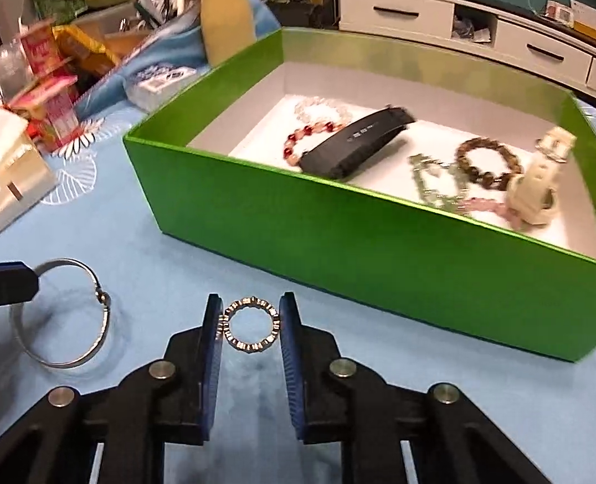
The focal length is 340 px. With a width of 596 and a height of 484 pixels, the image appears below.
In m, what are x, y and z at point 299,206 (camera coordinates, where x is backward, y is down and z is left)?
(-0.137, -0.014, -0.001)

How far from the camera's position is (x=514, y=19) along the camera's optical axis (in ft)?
3.804

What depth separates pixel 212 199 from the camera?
157 millimetres

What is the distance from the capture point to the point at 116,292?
0.581ft

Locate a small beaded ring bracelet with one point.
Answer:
(252, 324)

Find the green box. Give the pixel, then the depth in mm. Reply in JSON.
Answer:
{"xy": [370, 240], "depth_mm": 135}

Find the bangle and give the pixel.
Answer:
(77,361)

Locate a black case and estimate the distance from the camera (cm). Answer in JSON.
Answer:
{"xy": [356, 140], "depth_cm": 21.2}

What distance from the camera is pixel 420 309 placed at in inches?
6.14

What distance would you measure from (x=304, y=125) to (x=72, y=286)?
8.73 inches

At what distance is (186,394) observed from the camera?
0.240 ft

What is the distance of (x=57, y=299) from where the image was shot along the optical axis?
17.1 centimetres

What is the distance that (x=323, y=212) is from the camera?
13.4 cm

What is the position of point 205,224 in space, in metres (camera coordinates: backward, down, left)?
(-0.175, -0.009, 0.048)

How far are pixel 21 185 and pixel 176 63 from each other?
0.248 meters

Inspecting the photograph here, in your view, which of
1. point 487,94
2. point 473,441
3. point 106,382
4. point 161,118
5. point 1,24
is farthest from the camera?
point 1,24

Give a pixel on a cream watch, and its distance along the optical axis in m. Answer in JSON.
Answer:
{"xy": [539, 184], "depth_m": 0.170}

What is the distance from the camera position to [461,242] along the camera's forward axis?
0.116 meters

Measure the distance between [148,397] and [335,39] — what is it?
0.961ft

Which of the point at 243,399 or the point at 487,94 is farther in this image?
the point at 487,94

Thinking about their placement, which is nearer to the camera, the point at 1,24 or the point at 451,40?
the point at 451,40

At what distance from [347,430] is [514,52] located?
192.1 cm
